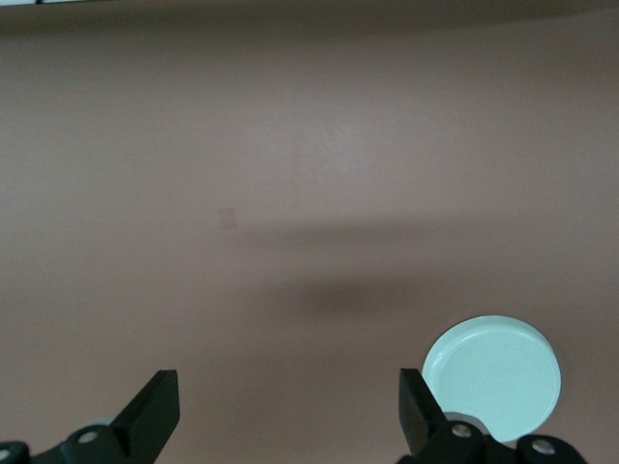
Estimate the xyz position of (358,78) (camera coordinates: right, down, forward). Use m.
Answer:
(0.056, -0.194, 0.460)

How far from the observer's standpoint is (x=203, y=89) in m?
0.47

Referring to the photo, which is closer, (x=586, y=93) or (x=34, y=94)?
(x=586, y=93)

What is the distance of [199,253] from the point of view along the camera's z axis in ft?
1.68

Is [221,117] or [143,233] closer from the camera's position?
[221,117]

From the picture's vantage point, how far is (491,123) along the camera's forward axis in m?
0.46

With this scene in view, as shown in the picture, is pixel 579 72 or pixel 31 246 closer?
pixel 579 72

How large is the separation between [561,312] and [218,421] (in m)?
0.50

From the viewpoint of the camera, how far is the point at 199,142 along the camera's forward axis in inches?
19.16

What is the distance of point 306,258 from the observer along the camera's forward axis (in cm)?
50.2

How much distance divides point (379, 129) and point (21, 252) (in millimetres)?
526

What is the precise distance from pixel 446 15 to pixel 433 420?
0.47 meters

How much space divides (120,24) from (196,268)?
1.069 feet

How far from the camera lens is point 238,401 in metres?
0.54

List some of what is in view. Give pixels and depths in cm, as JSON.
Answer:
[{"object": "green plate", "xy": [493, 378], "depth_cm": 49.3}]

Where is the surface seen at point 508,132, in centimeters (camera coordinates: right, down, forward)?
(24.1, -12.7, 45.8)

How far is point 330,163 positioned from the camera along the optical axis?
1.573 feet

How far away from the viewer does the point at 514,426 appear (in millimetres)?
503
